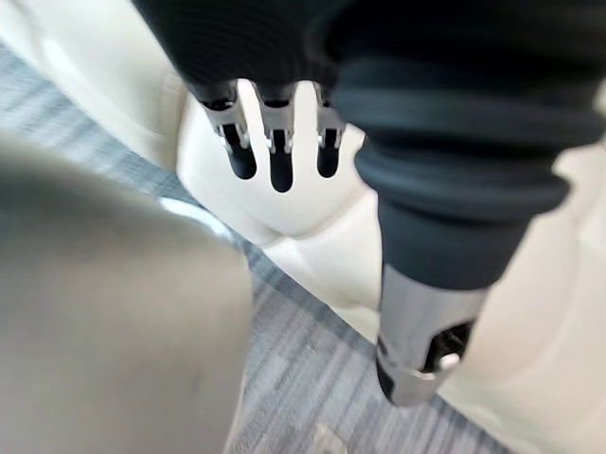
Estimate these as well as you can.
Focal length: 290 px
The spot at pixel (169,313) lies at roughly 14.2 centimetres from the camera.
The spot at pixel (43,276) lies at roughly 11.0 centimetres from the camera.
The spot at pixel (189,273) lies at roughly 15.6 centimetres from the camera.
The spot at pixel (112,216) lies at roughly 13.6 centimetres from the camera.
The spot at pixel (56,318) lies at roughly 11.1 centimetres from the camera.
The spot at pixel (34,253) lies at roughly 11.0 centimetres from the camera.
